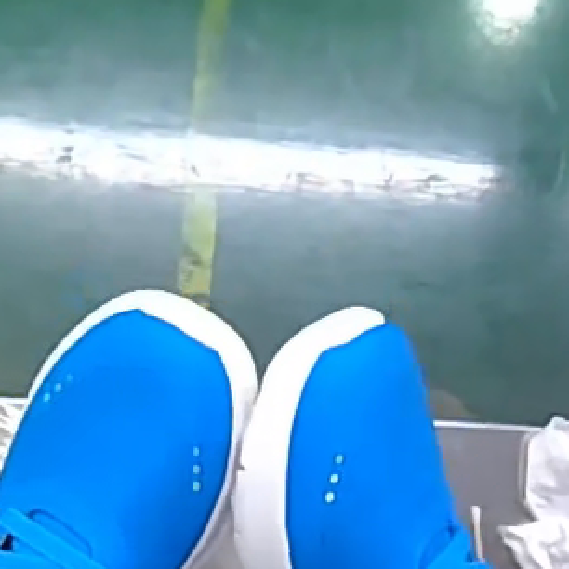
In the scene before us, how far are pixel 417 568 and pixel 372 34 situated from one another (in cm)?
36.6

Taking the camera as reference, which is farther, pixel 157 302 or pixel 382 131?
pixel 382 131

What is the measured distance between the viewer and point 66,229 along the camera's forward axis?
60.2 centimetres

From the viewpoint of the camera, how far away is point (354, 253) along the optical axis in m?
0.623

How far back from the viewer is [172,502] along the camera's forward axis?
1.246 ft

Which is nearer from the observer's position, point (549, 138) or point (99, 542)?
point (99, 542)

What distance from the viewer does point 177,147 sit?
614 mm

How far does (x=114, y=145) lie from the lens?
60.9 centimetres

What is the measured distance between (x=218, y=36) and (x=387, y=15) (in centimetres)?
10.3

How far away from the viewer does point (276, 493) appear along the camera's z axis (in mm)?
388

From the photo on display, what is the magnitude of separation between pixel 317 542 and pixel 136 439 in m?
0.077

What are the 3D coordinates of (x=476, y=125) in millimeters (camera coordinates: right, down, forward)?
(114, -93, 650)

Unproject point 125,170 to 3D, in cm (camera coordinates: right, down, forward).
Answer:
(-9.1, -6.4, 60.7)

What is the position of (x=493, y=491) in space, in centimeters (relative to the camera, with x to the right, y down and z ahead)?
(11.6, 11.5, 57.9)

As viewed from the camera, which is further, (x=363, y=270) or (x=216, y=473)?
(x=363, y=270)

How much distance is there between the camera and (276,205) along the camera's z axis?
2.022 ft

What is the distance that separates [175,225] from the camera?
23.87 inches

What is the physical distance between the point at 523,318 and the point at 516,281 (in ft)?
0.075

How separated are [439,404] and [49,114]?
0.912ft

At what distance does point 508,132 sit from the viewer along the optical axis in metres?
0.649
